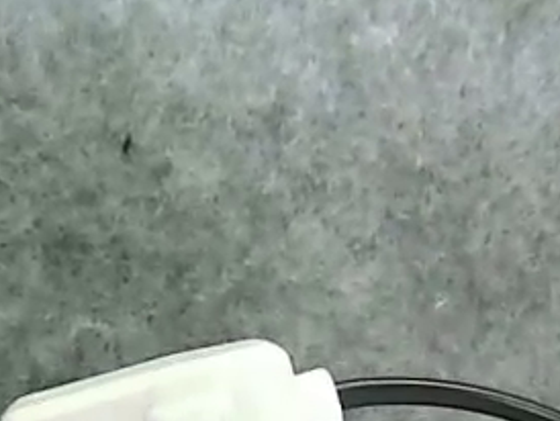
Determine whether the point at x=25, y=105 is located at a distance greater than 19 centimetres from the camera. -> no
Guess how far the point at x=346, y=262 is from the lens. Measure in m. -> ~0.158 metres
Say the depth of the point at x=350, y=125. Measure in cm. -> ~15.7 centimetres
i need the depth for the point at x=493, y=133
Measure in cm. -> ~16.2 centimetres
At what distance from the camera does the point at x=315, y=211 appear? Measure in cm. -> ~15.7 centimetres
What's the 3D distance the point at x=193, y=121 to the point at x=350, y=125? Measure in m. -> ~0.026 metres
